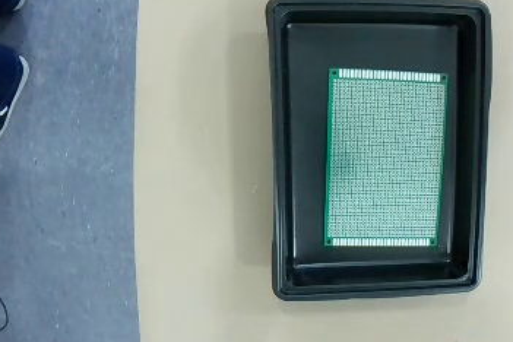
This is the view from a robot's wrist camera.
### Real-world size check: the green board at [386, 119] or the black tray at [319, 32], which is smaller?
the green board

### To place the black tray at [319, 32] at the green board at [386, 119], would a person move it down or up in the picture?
down

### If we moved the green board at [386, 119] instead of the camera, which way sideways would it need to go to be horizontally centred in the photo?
left

